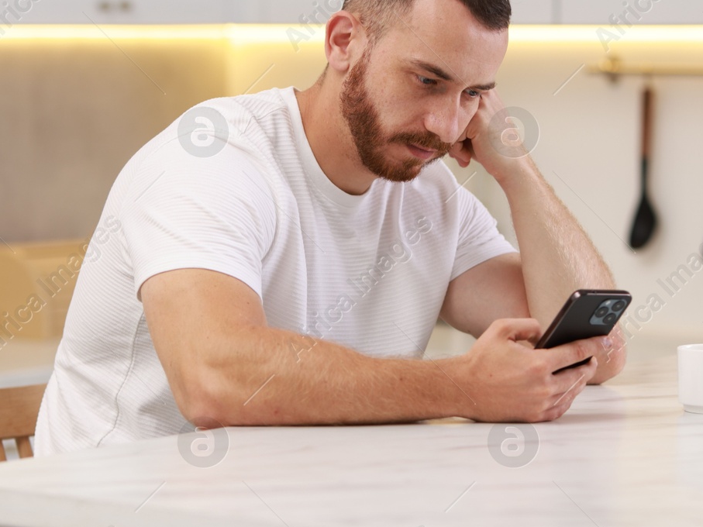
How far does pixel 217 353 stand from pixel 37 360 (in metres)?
1.51

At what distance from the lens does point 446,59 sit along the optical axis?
1.45 metres

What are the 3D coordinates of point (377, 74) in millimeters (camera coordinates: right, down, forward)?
(30, -217, 1490)

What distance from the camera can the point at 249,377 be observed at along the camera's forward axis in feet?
3.93

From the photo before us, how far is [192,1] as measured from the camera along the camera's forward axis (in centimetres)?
328

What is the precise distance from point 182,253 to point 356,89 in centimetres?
35

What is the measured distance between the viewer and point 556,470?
1.01 m

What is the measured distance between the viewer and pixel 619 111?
3246 millimetres

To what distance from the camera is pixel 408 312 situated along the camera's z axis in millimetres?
1652

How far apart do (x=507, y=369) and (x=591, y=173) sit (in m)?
2.13

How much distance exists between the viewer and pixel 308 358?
1.21 meters

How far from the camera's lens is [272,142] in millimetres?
1530

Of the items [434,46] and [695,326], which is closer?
[434,46]

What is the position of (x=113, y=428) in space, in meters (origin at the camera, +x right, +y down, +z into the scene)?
(-0.27, 0.19, 1.45)

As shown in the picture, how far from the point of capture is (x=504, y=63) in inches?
134

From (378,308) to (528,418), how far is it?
0.42 metres

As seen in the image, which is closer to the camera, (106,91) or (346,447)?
(346,447)

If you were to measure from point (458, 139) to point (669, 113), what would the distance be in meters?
1.76

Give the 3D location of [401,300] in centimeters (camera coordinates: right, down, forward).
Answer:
(6, 5, 164)

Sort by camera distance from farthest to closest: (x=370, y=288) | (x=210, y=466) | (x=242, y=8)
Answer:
(x=242, y=8)
(x=370, y=288)
(x=210, y=466)

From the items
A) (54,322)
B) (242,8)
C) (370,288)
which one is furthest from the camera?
(242,8)

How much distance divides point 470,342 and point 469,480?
2258mm
